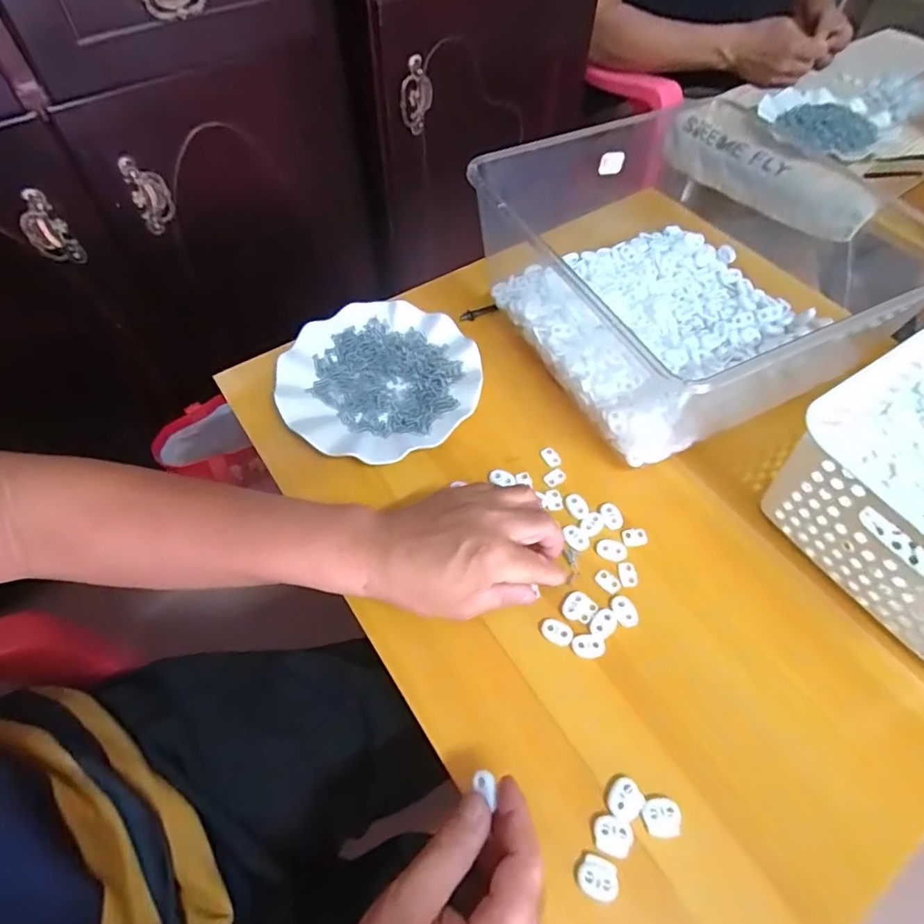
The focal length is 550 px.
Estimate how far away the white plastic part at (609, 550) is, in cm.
43.0
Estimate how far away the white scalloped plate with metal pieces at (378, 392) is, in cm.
51.2
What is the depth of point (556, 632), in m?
0.392
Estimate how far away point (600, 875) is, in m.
0.314
